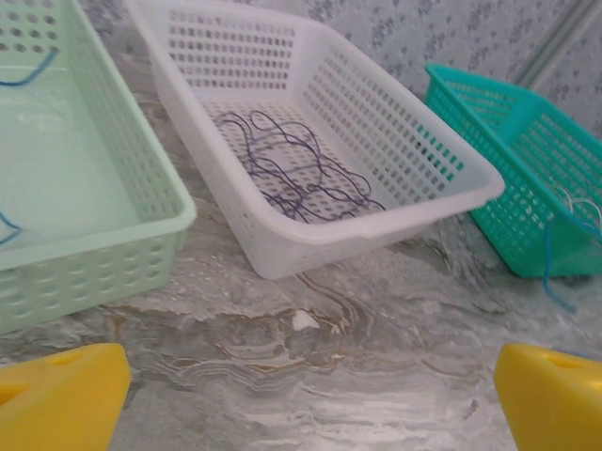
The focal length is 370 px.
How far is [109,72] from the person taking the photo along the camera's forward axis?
0.982ft

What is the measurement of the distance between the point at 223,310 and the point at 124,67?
0.361 metres

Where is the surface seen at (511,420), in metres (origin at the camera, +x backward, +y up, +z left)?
(-0.088, -0.047, -0.049)

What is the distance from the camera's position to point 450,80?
556mm

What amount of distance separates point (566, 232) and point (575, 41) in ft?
1.847

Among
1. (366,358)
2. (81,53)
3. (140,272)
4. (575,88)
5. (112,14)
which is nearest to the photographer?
(140,272)

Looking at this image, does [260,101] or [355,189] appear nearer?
[355,189]

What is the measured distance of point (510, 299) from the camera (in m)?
0.396

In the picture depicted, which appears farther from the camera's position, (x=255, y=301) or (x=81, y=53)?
(x=81, y=53)

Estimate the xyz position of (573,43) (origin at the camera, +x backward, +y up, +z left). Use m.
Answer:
(-0.696, 0.348, -0.511)

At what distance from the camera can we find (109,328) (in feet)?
0.788

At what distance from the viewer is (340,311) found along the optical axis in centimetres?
31.2

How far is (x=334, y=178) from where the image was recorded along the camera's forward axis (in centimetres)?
42.9

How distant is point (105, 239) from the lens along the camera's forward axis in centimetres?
18.9

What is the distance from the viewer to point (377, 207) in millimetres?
420

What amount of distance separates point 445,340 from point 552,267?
168mm

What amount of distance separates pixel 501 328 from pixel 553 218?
0.389 feet
